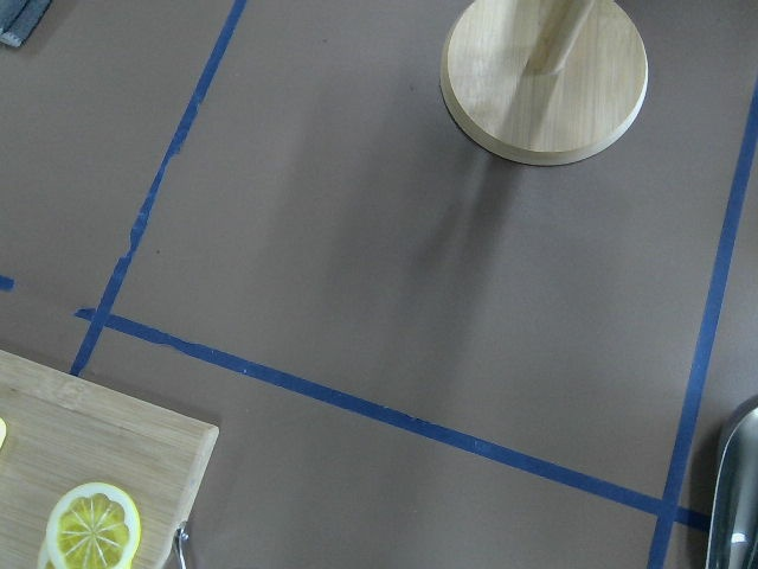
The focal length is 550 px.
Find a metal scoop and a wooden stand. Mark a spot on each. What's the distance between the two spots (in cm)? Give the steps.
Metal scoop: at (732, 542), depth ≈ 32.4 cm
Wooden stand: at (543, 82), depth ≈ 39.7 cm
Gap across the image ≈ 31.3 cm
Depth gap = 39.7 - 32.4 = 7.3 cm
Straight-line distance = √(gap across the image² + depth gap²) = √(31.3² + 7.3²) = 32.1 cm
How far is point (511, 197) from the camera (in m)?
0.393
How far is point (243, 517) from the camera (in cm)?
35.6
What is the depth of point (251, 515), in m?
0.356
